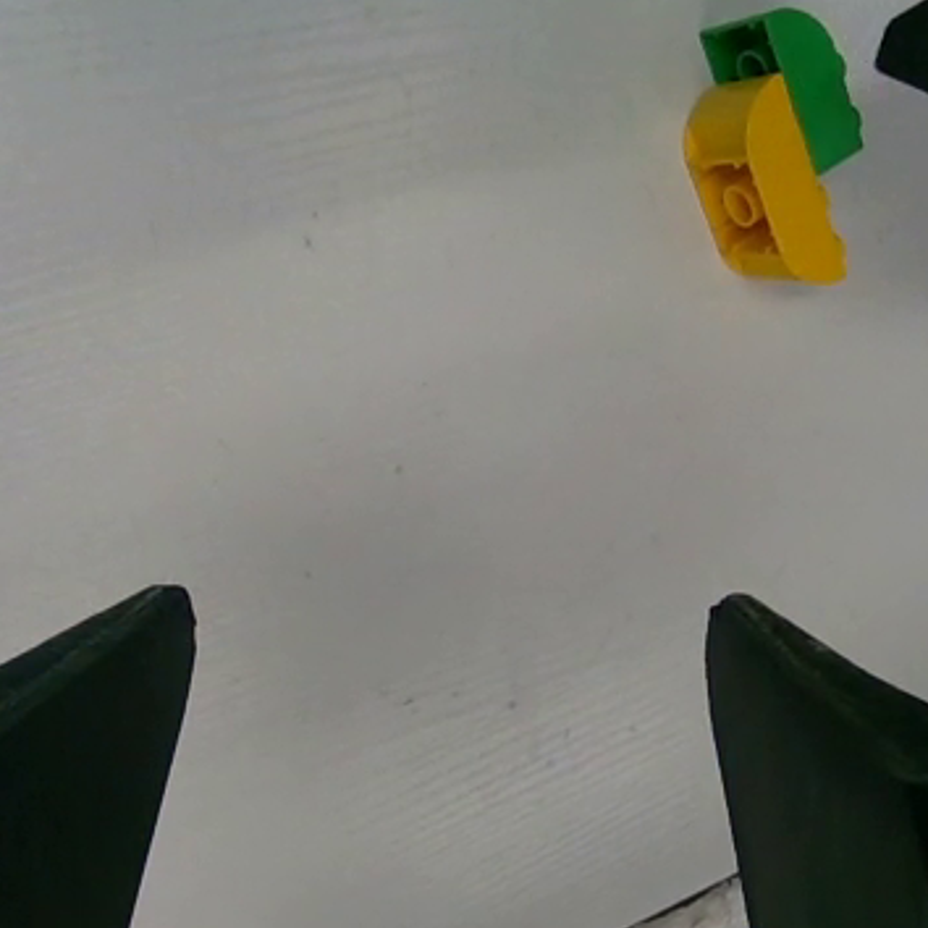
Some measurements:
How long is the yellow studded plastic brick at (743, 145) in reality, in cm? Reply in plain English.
The object referred to as the yellow studded plastic brick at (743, 145) is roughly 6.0 cm long.

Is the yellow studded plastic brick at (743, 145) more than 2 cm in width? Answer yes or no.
yes

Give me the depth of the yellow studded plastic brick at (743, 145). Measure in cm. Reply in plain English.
The yellow studded plastic brick at (743, 145) appears at a camera distance of 28.3 cm.

